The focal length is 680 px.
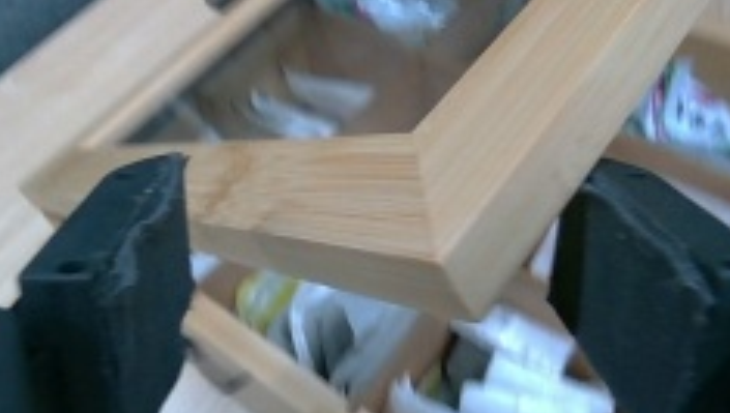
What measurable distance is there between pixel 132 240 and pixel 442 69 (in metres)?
0.224

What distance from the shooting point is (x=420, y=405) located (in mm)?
203

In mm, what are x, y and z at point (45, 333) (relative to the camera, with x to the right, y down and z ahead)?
(-35, 14, 72)

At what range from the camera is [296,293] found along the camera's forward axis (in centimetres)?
23.4

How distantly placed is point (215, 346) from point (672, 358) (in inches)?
6.62

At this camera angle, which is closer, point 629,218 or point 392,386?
point 629,218

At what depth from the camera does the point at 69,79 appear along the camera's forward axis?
41.7cm

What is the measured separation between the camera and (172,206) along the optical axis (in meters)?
0.090

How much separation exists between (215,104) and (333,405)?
14.6cm

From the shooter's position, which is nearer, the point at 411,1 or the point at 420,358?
the point at 420,358

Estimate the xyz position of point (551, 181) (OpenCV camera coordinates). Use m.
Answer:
(0.024, -0.003, 0.090)

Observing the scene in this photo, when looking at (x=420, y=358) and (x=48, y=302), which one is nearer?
(x=48, y=302)

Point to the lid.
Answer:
(538, 113)

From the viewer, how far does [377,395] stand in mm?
206

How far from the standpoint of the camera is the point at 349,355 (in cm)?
23.1

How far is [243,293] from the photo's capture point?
0.248 m

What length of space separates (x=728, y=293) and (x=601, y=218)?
2.1 centimetres

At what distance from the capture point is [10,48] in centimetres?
151.5
